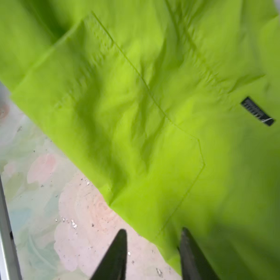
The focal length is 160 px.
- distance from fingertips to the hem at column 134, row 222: 6.2 cm
